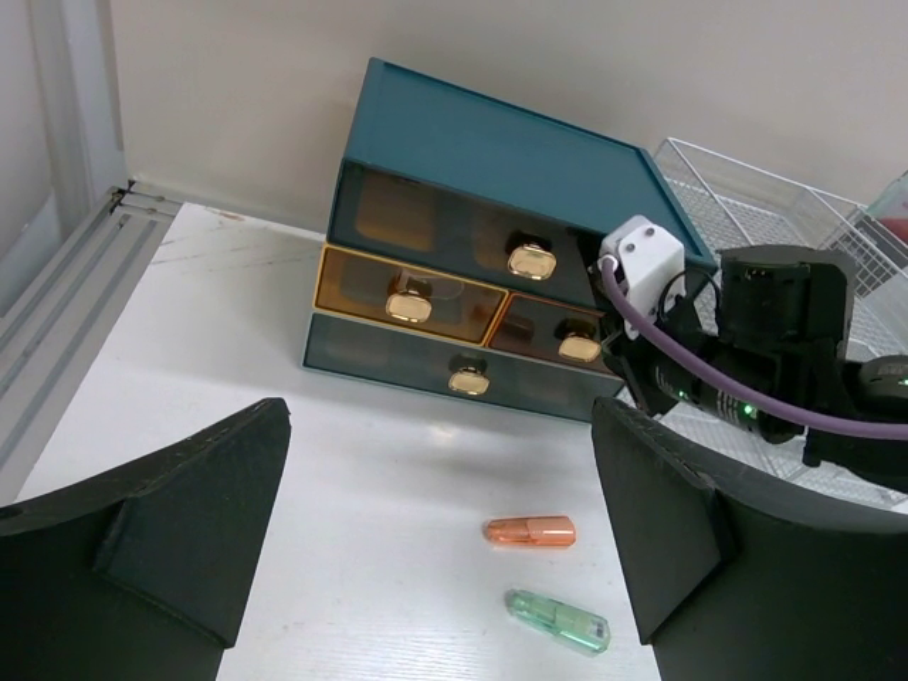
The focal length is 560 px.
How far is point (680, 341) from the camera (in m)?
0.394
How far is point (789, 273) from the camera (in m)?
0.313
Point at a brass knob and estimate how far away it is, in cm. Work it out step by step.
Pixel: (468, 382)
Edge pixels: (449, 381), (488, 381)
Span in the image = 488 − 449 = 39 px
Physical span ≈ 3.9 cm
Distance from the camera = focal length × physical span ÷ span in the image = 560 × 3.9 ÷ 39 = 56.0 cm
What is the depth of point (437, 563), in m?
0.452
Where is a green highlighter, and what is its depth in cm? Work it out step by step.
Pixel: (569, 623)
Edge pixels: (505, 599), (609, 640)
Span in the image = √((609 − 505)² + (640 − 599)²) = 112 px
Physical span ≈ 8.9 cm
Distance from the camera = focal length × physical span ÷ span in the image = 560 × 8.9 ÷ 112 = 44.5 cm
